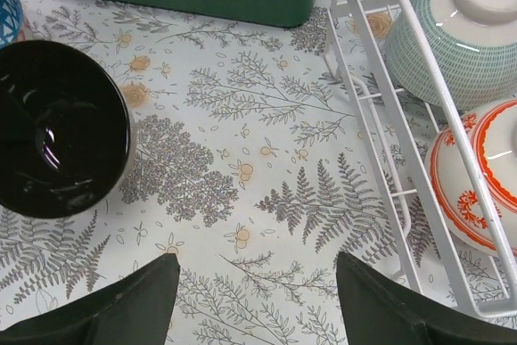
For someone standing in front of the camera and facing it, is the red-patterned white bowl @ (505, 128) to their left or right? Left
Sharing only one half of the picture, right or left, which half would mostly show the black bowl @ (52, 177)? Left
